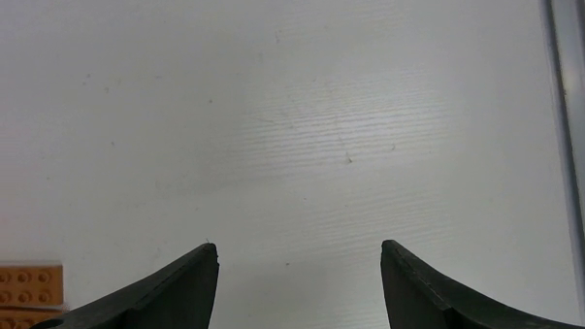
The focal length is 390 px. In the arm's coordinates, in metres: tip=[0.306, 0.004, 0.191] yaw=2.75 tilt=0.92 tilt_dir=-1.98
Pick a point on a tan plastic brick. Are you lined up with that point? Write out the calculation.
Tan plastic brick: pixel (26, 285)
Spot straight below the gripper: (303, 232)
Offset right in the picture ~ -0.222 m
Offset up in the picture ~ -0.039 m
Picture right, in the arm's axes = (cos(yaw), sin(yaw)) = (cos(2.75), sin(2.75)) = (-0.924, 0.382)
Picture up, in the arm's axes = (-sin(yaw), cos(yaw)) = (-0.382, -0.924)
Move = offset right * picture right + offset up * picture up = -0.222 * (-0.924, 0.382) + (-0.039) * (-0.382, -0.924) = (0.220, -0.049) m
Target = tip + move = (0.306, 0.004) + (0.220, -0.049) = (0.526, -0.045) m
Distance to move = sqrt(0.220**2 + (-0.049)**2) = 0.225 m
Lined up (within 0.02 m)? 0.225 >= 0.02, so no
